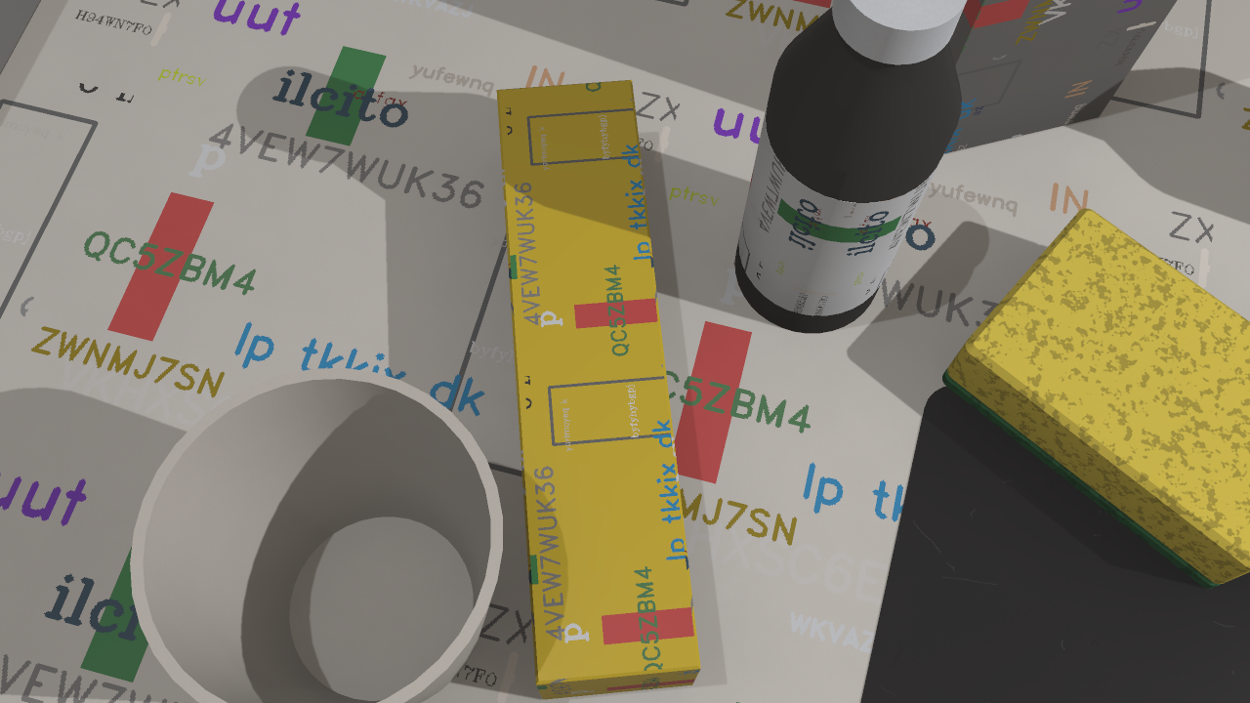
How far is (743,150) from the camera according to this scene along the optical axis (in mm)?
438

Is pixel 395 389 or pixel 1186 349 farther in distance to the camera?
pixel 1186 349

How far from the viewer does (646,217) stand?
0.384 metres

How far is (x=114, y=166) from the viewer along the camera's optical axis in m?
0.433

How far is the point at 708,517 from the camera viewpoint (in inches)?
15.20

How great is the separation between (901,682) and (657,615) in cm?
8.6

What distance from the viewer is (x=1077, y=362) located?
37.3 cm

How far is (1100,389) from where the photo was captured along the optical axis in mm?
370

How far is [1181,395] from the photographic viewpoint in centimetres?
37.0

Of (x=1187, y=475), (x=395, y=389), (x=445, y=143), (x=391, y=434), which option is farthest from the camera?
(x=445, y=143)

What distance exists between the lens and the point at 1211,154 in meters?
0.440

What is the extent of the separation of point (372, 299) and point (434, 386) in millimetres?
39

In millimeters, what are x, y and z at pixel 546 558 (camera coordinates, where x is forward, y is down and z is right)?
(342, 59, -22)

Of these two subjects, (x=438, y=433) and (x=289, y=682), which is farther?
(x=289, y=682)

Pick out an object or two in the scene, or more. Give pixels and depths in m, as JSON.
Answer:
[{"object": "cup", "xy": [318, 545], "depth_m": 0.377}, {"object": "box", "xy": [593, 398], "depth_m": 0.360}]

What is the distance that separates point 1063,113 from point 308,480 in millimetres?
292

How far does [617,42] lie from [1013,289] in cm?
17.5

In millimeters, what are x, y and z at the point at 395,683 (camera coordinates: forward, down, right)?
(362, 100, -69)
